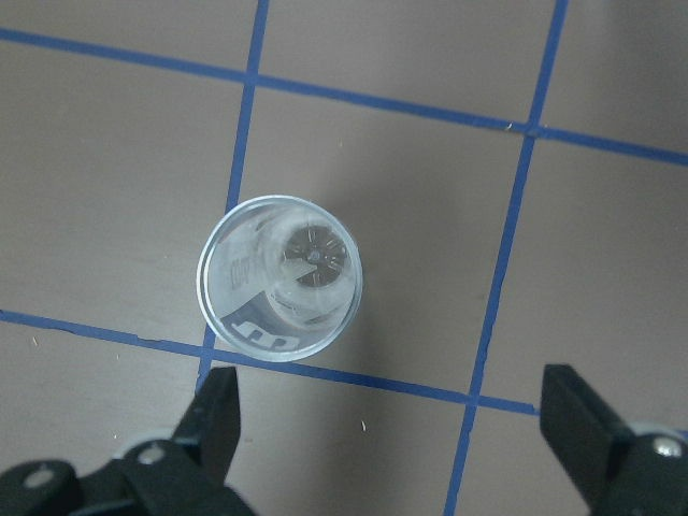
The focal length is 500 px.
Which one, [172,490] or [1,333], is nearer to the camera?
[172,490]

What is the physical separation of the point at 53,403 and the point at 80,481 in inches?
16.37

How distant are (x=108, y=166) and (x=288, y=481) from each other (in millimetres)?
318

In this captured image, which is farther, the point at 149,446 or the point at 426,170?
the point at 426,170

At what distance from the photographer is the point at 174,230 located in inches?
17.12

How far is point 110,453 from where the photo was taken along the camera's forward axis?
17.68 inches

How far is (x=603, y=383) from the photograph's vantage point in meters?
0.437

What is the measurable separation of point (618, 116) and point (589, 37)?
7.0cm

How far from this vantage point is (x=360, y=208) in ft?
1.413

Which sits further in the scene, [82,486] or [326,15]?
[326,15]

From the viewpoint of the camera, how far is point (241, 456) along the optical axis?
0.447 metres

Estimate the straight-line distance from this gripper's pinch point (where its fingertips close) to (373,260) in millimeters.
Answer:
277

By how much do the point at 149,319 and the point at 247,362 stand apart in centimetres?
9.4

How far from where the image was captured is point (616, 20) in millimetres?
415

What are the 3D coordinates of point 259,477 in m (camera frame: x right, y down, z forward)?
(-0.083, 0.197, 0.448)

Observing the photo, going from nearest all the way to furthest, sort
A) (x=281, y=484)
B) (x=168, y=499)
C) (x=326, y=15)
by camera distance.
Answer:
(x=168, y=499) < (x=326, y=15) < (x=281, y=484)

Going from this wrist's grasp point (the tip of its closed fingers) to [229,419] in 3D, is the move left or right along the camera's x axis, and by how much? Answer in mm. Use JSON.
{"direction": "left", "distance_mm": 45}

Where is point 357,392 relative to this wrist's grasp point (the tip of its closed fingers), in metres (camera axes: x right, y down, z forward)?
(-0.007, 0.081, 0.282)

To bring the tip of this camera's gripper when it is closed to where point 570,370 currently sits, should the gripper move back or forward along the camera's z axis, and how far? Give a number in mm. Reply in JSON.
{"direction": "back", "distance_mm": 23}

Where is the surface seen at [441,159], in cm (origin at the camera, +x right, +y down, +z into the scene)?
(7.5, -8.2, 42.6)

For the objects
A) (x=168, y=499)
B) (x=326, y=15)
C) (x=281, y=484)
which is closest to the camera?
(x=168, y=499)

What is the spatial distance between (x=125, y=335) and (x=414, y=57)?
34.6cm

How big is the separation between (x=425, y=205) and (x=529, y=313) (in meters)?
0.130

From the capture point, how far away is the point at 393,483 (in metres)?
0.446

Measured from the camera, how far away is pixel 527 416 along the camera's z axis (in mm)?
440

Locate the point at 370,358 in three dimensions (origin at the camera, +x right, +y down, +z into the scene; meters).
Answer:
(0.015, 0.089, 0.439)

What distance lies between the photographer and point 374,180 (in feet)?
1.407
